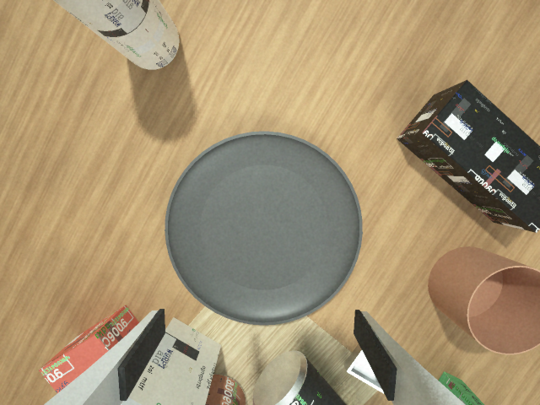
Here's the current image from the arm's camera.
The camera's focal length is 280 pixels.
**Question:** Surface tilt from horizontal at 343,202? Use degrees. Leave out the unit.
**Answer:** 25

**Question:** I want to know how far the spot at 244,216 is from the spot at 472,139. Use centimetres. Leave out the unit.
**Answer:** 20.8

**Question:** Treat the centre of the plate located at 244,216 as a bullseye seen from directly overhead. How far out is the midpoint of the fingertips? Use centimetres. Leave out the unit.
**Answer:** 0.3

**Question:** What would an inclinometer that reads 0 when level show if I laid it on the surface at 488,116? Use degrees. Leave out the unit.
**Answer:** 0

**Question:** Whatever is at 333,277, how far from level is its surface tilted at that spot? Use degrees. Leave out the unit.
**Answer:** 28

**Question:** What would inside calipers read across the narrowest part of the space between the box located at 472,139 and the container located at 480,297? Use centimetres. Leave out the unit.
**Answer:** 2.9

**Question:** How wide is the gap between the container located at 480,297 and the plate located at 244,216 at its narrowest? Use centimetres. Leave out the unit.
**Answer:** 8.5

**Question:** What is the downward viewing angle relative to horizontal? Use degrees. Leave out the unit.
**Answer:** 83

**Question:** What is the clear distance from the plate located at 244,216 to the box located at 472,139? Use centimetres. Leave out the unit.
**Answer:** 6.3

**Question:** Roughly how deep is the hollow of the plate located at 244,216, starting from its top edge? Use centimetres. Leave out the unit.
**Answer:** 1.4

